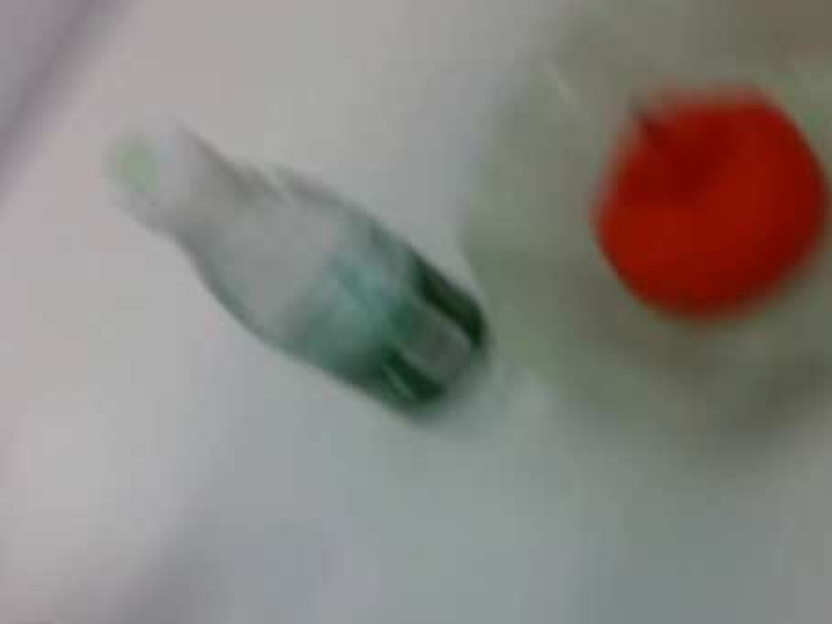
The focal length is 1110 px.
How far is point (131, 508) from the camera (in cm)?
56.2
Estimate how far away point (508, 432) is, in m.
0.463
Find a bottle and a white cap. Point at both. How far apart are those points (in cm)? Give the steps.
Bottle: at (297, 263), depth ≈ 37.3 cm
White cap: at (176, 183), depth ≈ 34.0 cm
Offset across the image ≈ 3.4 cm
Depth offset = 37.3 - 34.0 = 3.3 cm
Distance = √(offset across the image² + depth offset²) = √(3.4² + 3.3²) = 4.7 cm
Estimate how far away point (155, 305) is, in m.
0.621
